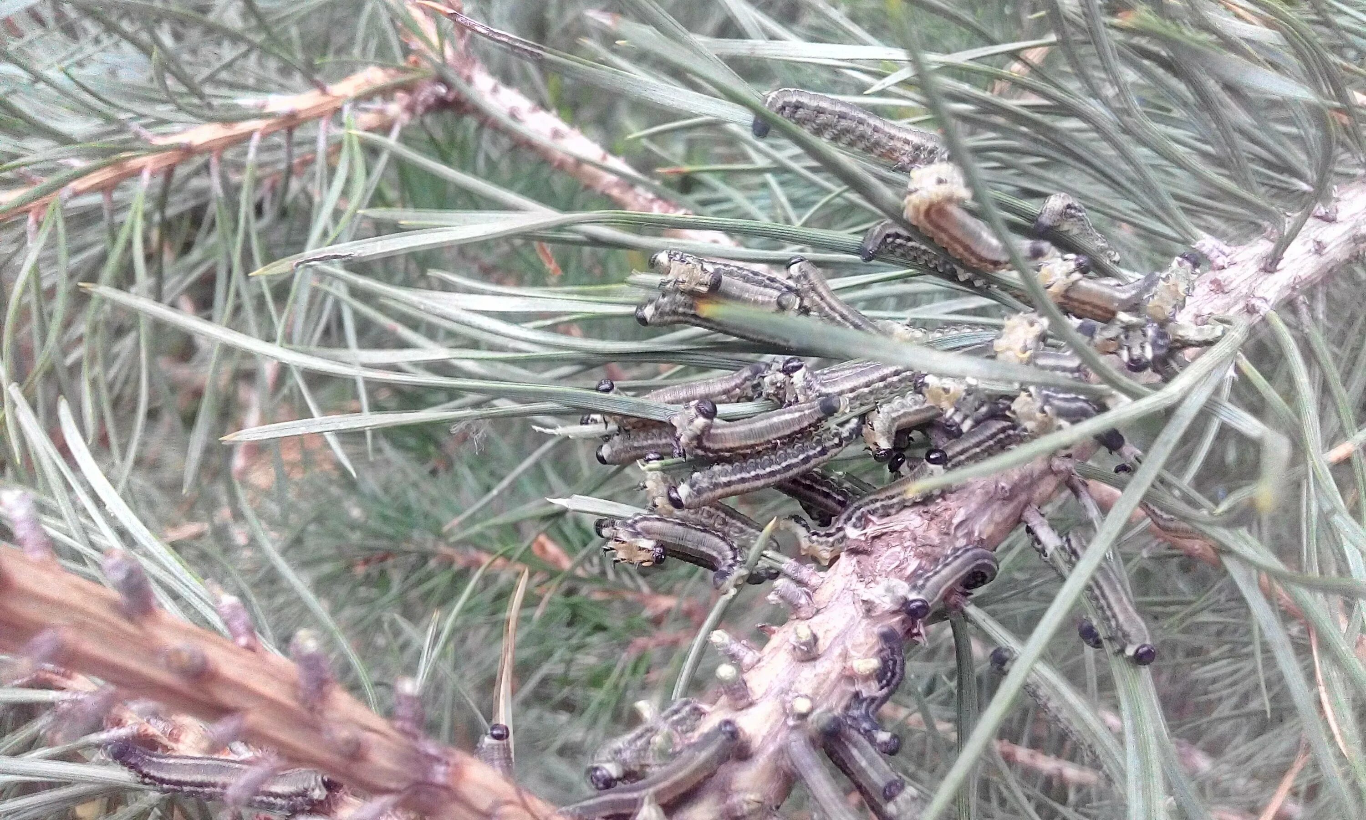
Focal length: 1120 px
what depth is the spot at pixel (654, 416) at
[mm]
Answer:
The depth is 122 millimetres.
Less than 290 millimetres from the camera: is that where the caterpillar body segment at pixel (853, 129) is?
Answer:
Yes
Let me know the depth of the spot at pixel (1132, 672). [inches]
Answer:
The camera is 4.4 inches from the spot at pixel (1132, 672).
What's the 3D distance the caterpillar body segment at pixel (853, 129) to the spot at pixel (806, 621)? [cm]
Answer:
The distance is about 5.4 centimetres.
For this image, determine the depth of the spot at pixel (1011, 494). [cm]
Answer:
Somewhere near 12.0 centimetres.
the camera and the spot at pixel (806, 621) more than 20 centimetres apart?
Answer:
No
